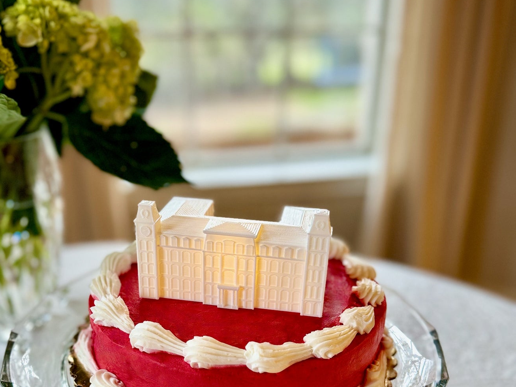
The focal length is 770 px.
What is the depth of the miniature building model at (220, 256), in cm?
52.6
